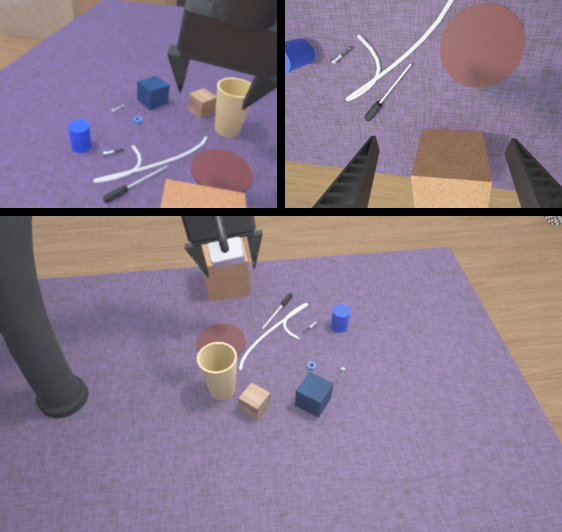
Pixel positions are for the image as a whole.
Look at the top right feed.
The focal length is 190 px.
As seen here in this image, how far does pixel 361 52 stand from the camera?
275 millimetres

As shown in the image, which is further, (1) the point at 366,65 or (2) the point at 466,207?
(1) the point at 366,65

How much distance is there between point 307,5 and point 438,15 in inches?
6.91

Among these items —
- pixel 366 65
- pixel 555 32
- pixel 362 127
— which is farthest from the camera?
pixel 362 127

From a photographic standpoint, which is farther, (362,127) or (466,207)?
(362,127)

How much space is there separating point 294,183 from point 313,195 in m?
0.204

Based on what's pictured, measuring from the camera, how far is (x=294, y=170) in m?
1.670

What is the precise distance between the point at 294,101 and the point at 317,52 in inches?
4.31

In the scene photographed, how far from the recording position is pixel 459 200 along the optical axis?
0.786 feet

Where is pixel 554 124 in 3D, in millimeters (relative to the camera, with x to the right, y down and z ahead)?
(192, 30, 281)

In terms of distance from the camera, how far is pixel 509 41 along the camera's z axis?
0.772ft

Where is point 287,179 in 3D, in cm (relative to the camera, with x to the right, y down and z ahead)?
(-124.3, 69.1, 174.5)

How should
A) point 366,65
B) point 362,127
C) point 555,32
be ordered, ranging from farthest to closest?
point 362,127 → point 366,65 → point 555,32

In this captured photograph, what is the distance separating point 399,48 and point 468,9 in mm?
101

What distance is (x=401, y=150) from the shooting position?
1.144 feet

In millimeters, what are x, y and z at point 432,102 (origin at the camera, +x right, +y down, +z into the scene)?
(14, -3, 294)

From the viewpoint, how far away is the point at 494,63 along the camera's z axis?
9.84 inches

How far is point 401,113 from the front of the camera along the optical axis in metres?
0.312

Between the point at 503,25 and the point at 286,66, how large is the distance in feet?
0.905

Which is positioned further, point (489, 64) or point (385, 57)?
point (385, 57)

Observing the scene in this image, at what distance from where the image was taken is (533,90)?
0.861 ft

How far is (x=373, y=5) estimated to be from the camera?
0.800 ft

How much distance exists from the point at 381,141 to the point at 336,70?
0.141 meters
